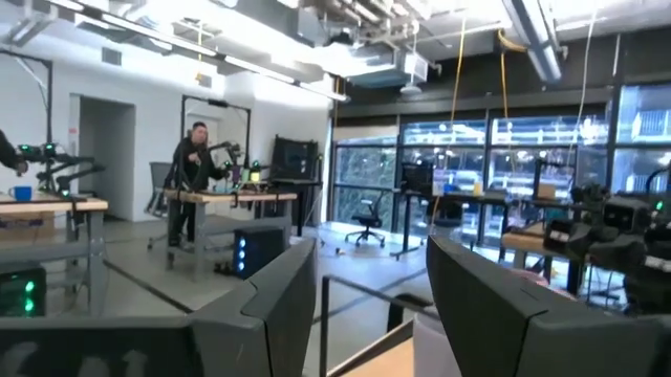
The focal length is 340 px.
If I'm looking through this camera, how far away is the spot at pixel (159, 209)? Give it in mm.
3862 millimeters.
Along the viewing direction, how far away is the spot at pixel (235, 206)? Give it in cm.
326.7 centimeters.
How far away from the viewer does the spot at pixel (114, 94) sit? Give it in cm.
469.9 centimeters.
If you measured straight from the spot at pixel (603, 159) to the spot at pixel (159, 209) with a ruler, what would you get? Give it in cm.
498.7 centimeters.
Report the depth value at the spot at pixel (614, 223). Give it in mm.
546 millimeters.
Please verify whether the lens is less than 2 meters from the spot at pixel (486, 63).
No.
